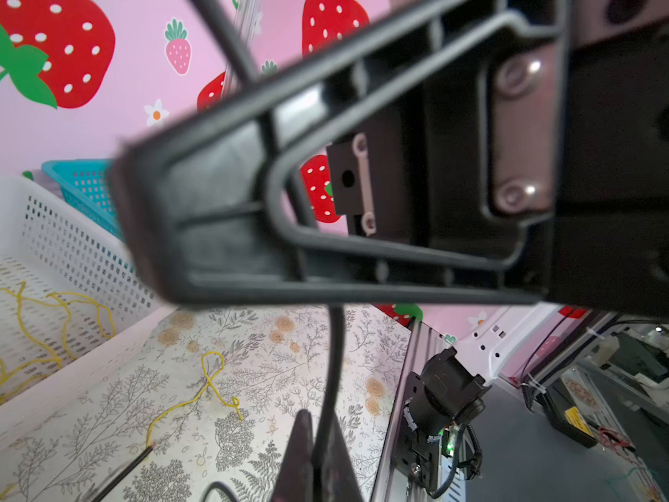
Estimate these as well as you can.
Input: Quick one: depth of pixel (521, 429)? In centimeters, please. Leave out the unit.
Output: 58.8
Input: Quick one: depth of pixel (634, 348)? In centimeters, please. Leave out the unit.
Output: 100.6
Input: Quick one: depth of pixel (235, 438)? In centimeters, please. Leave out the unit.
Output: 34.2
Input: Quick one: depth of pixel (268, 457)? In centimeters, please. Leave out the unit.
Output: 34.1
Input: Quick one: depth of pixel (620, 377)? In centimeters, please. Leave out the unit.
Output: 99.8
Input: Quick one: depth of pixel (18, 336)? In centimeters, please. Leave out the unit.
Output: 31.7
